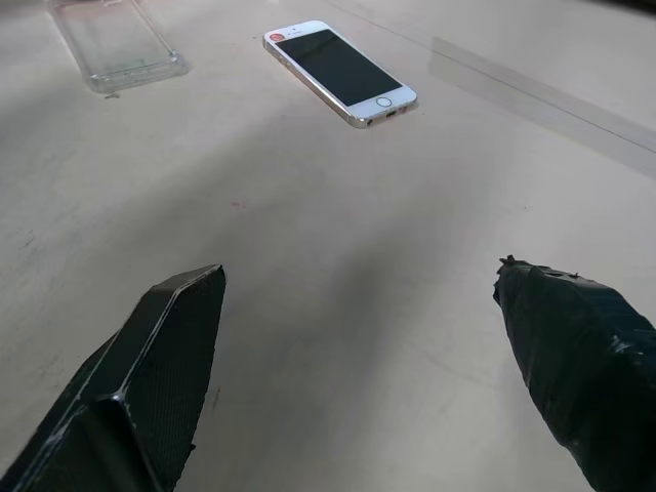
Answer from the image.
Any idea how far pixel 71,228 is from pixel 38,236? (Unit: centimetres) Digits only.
1.4
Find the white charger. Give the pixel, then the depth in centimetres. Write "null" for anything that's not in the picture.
null
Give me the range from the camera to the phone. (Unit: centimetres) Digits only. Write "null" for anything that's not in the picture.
28.8
